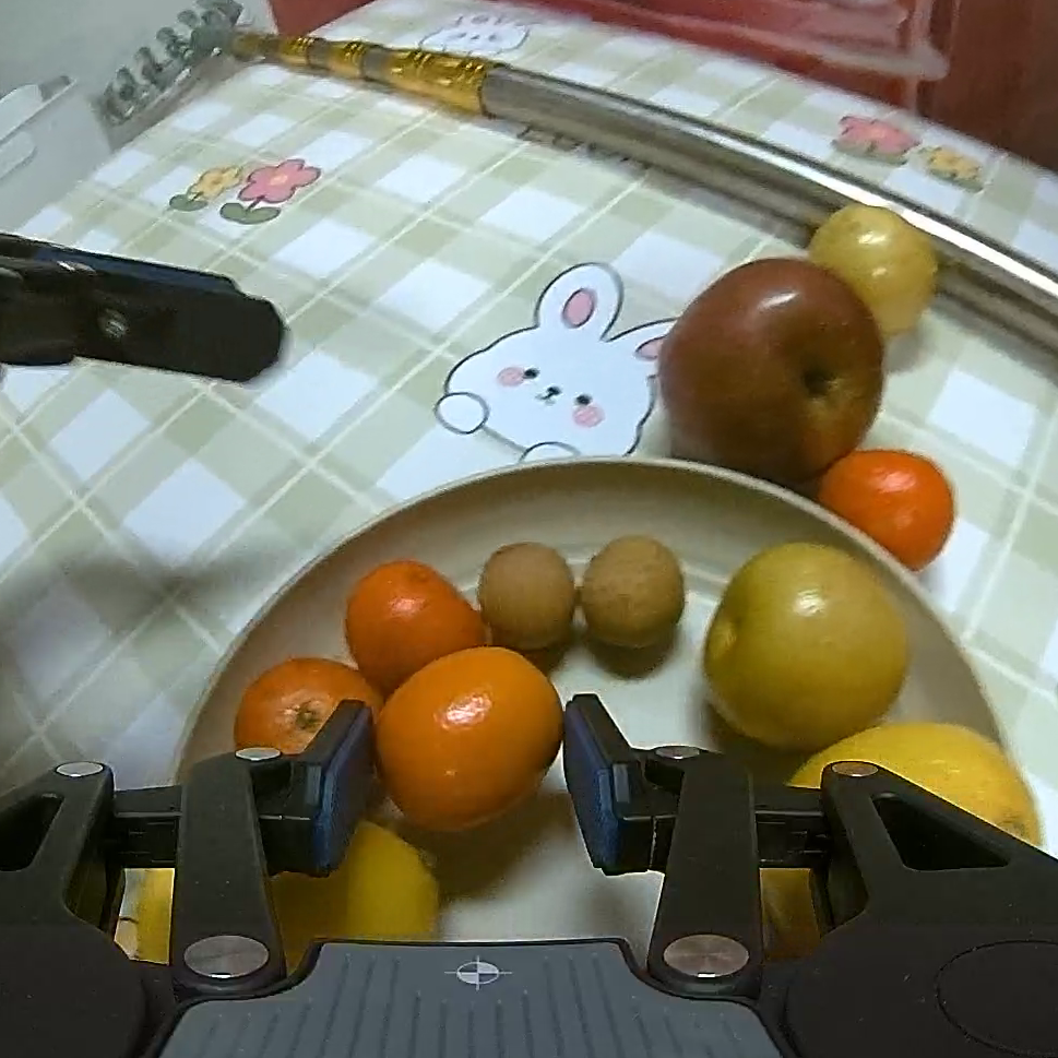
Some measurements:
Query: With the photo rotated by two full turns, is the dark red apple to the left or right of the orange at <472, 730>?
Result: right
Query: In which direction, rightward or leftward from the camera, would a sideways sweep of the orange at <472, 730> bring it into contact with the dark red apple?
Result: rightward
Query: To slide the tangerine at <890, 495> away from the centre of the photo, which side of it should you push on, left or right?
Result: left
